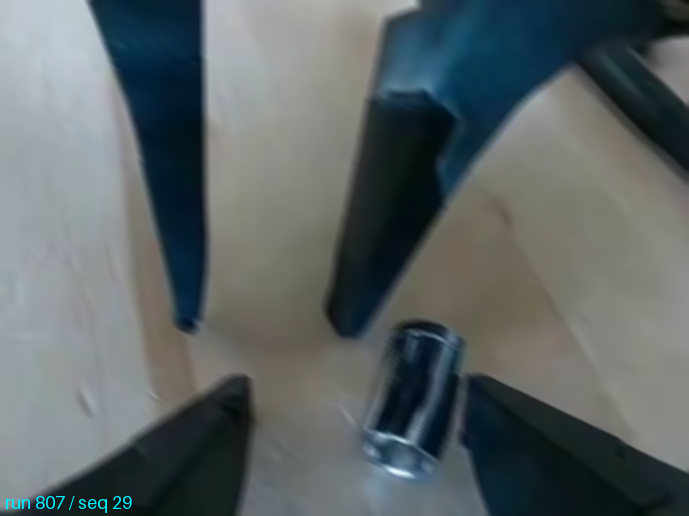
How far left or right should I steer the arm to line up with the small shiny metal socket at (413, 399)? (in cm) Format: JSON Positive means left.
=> {"left_cm": -0.9}
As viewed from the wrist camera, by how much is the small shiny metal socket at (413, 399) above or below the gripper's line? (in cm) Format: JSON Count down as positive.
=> {"down_cm": -0.3}
